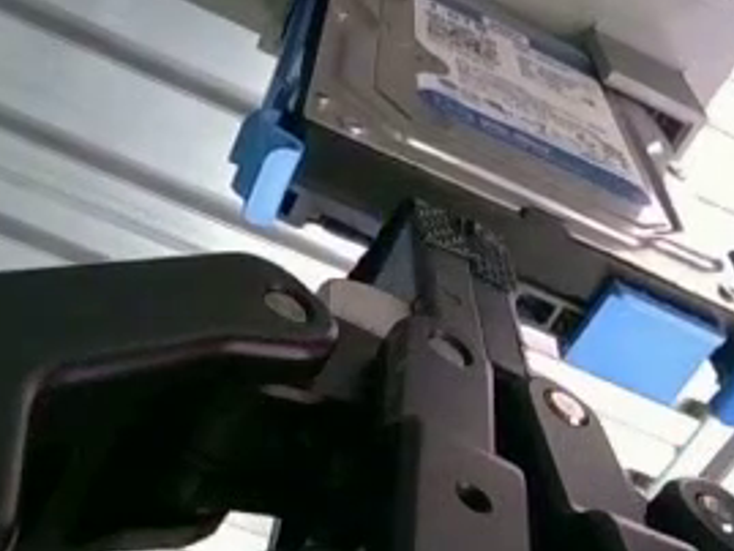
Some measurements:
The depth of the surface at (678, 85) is 12.9 inches.
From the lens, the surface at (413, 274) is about 5.7 inches away.
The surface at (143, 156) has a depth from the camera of 14.8 inches.
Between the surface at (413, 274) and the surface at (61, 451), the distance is 2.5 inches.
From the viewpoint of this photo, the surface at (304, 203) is 8.2 inches away.
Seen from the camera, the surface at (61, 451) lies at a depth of 3.6 inches.
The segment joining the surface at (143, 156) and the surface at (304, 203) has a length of 7.1 inches.
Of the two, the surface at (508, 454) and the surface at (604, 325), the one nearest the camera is the surface at (508, 454).
